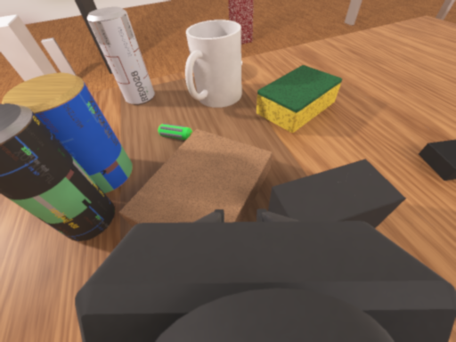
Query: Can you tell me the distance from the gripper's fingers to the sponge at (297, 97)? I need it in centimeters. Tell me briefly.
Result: My estimate: 22.6 cm.
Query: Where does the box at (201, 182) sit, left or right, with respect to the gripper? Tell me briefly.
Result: Left!
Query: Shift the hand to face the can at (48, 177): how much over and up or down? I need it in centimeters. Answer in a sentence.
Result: It needs 14.2 cm left and 1.9 cm up.
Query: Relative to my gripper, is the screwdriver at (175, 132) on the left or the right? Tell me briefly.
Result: Should be left.
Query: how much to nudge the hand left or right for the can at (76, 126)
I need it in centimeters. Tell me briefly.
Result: 14.4 cm left, roughly.
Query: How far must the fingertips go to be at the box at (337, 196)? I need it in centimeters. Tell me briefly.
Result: 8.7 cm, roughly.
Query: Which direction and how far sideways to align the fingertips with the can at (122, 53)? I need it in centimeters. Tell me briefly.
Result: Probably 16.1 cm left.
